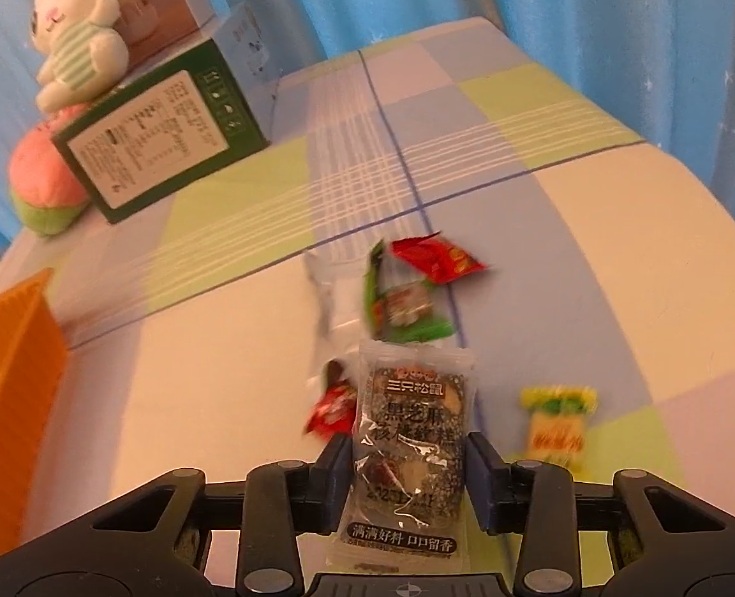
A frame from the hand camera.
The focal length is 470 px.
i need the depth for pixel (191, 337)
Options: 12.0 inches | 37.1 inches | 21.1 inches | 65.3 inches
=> 12.0 inches
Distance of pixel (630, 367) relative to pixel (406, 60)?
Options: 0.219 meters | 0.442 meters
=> 0.442 meters
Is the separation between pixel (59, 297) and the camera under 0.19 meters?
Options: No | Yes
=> No
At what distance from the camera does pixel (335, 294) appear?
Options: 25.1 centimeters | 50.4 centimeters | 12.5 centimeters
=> 25.1 centimeters
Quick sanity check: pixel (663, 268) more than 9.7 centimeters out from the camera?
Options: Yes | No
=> Yes
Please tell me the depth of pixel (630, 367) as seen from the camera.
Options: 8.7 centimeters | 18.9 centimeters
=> 18.9 centimeters
